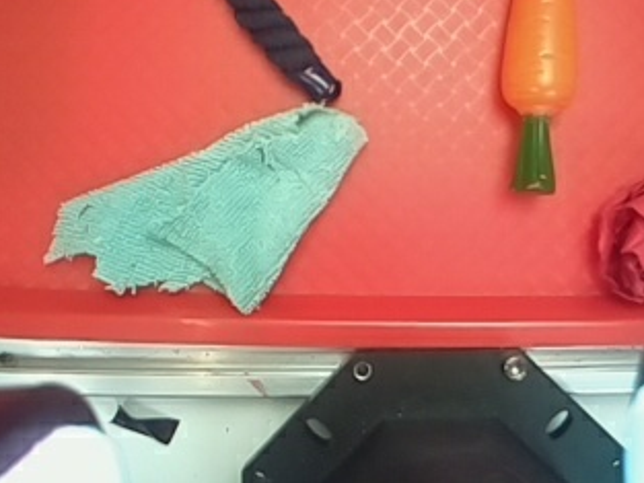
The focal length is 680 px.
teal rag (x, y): (215, 214)
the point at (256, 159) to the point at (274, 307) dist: 5.9 cm
